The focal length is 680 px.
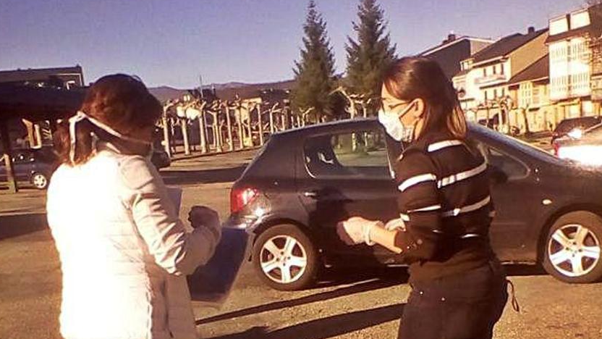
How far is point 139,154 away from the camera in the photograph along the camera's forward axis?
2317 millimetres

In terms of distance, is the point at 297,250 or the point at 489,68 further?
the point at 489,68

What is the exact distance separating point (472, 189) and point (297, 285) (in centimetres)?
452

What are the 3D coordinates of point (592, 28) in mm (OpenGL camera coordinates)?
(18592, 8985, -43782)

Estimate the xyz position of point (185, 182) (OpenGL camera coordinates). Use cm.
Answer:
(-395, -46, -2339)

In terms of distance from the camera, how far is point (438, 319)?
100 inches

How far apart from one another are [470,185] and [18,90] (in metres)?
25.5

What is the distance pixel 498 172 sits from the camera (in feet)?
20.9

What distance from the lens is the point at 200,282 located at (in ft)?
9.58

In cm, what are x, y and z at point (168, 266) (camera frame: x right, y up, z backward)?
(-44, -32, -229)

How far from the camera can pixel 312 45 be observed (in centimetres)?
6209

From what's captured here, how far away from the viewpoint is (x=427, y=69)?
2.53 m

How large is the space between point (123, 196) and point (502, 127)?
58.9m

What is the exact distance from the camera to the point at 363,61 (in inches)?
2335

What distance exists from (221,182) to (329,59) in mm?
40901

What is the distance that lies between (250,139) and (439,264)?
64.1 metres

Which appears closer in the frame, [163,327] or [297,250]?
[163,327]

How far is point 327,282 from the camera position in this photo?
23.6 ft

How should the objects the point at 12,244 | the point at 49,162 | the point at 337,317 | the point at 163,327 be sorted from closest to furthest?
the point at 163,327 → the point at 49,162 → the point at 337,317 → the point at 12,244

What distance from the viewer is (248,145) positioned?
64911 mm

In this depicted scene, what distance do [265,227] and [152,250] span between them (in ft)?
15.0

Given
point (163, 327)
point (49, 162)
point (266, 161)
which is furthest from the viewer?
point (266, 161)

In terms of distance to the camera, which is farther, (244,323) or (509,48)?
(509,48)
